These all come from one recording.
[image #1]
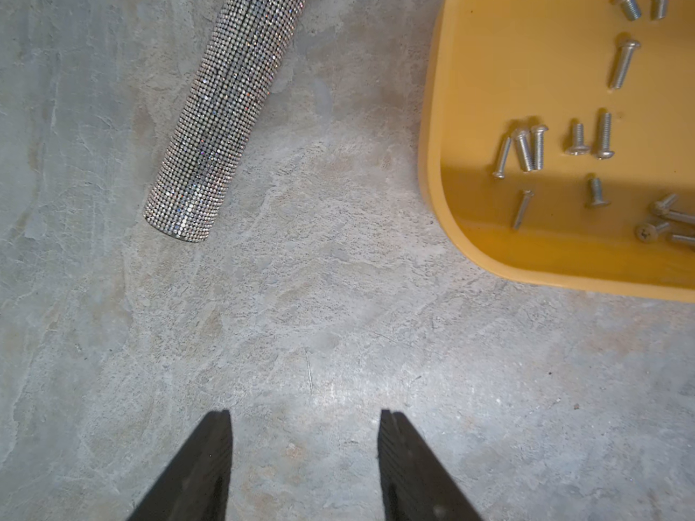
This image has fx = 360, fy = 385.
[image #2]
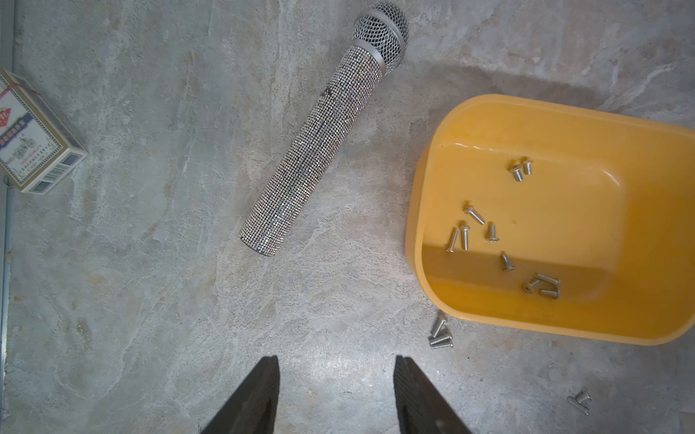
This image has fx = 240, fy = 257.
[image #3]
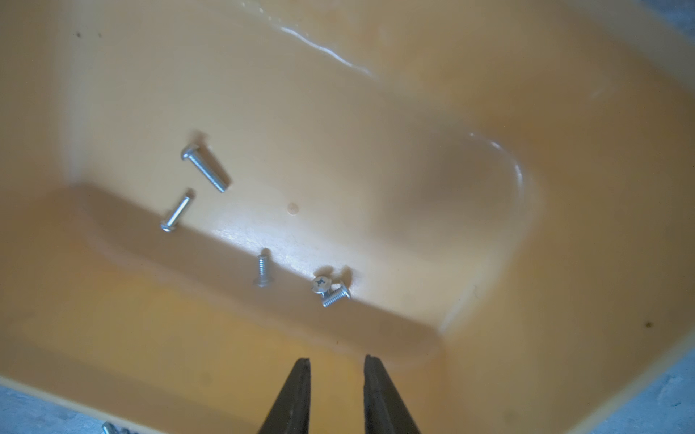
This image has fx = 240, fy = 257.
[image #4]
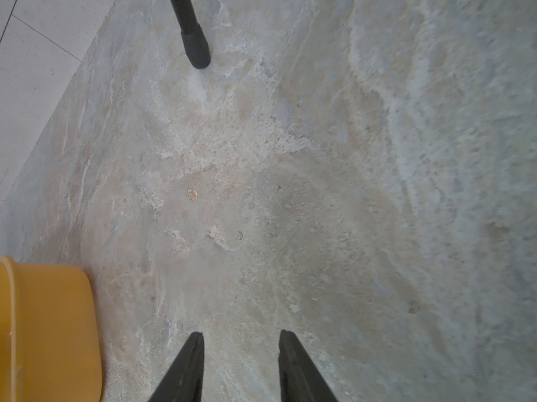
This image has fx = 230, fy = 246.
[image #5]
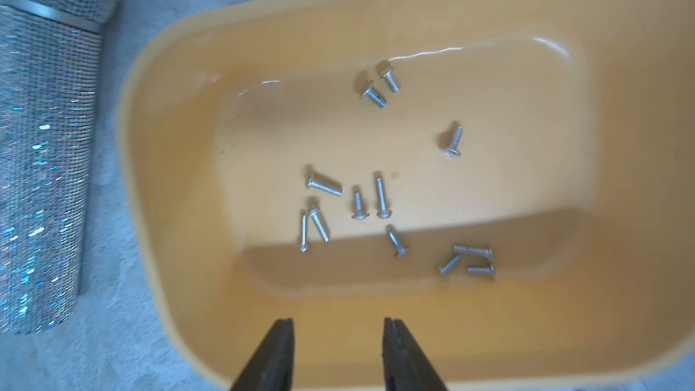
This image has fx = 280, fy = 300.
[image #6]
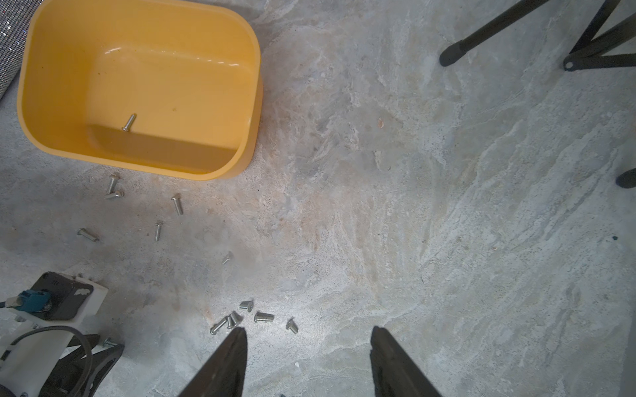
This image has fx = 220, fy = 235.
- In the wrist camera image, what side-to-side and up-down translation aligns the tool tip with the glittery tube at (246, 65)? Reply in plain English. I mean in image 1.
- I'd say 3.2 cm to the left and 6.9 cm up.
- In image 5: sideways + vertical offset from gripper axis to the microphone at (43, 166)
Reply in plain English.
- Translate 16.7 cm to the left and 1.7 cm up.
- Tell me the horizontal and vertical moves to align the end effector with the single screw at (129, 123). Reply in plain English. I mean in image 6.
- Translate 23.7 cm to the left and 5.3 cm up.
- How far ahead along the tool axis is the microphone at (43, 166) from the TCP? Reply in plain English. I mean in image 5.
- That'd be 7.9 cm.
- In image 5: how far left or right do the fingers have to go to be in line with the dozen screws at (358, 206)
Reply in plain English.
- Looks like 1.0 cm to the right.
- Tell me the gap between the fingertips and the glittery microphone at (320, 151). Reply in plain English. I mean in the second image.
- About 15.8 cm.
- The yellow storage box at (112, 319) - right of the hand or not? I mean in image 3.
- no
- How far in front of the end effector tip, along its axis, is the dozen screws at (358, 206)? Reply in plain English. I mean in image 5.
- 8.2 cm in the pointing direction.
